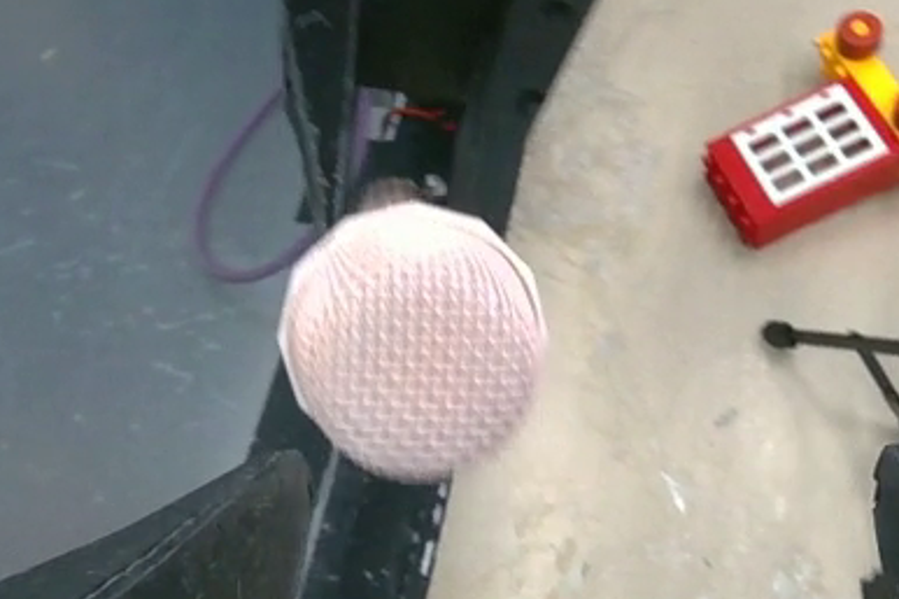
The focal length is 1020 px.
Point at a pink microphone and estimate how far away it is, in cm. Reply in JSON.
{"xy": [408, 336], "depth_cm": 17.1}
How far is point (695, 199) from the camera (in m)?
0.619
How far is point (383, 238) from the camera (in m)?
0.174
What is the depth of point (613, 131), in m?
0.644
